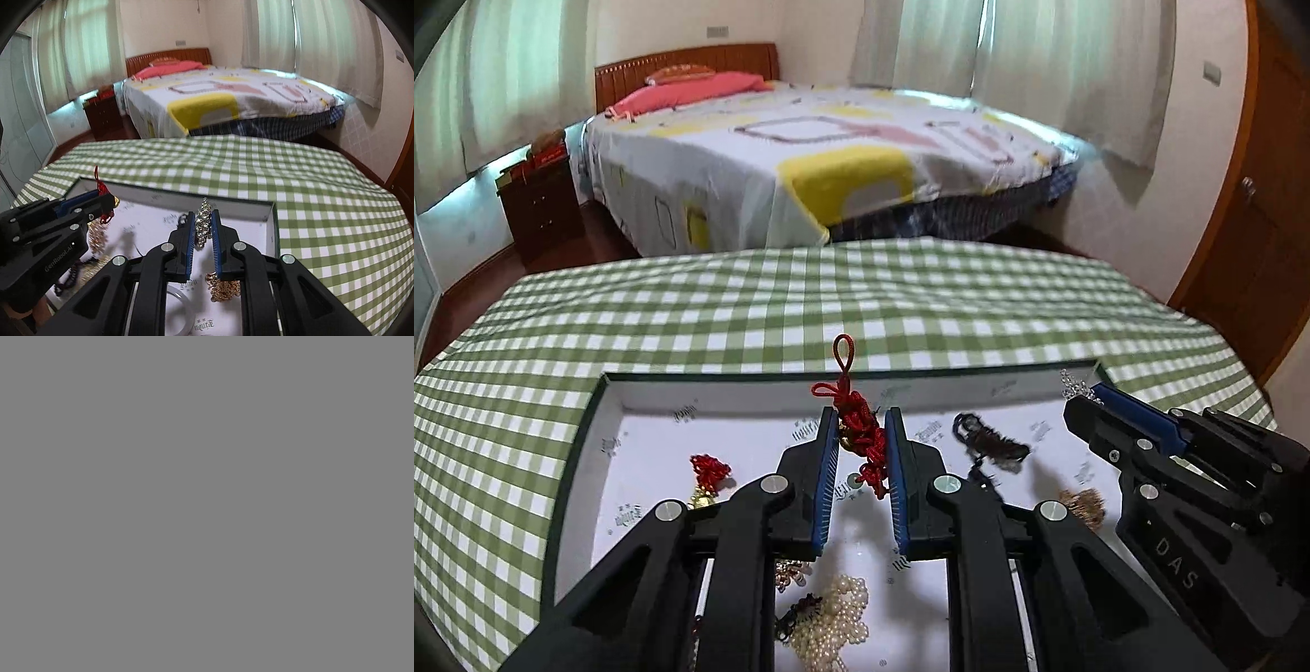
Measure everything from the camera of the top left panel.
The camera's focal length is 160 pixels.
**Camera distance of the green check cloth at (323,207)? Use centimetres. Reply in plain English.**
Relative to the camera, the green check cloth at (323,207) sits at a depth of 19.0 cm.

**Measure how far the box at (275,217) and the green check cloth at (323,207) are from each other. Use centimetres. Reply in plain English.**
In the real scene, the box at (275,217) and the green check cloth at (323,207) are separated by 11.5 cm, point to point.

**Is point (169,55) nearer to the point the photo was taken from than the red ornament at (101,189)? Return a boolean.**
False

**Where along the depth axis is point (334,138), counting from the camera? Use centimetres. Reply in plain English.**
From the lens, point (334,138) is about 107.7 cm away.

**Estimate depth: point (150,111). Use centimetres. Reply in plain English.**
Point (150,111) lies at roughly 51.0 cm from the camera.

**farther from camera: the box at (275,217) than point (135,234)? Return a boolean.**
False

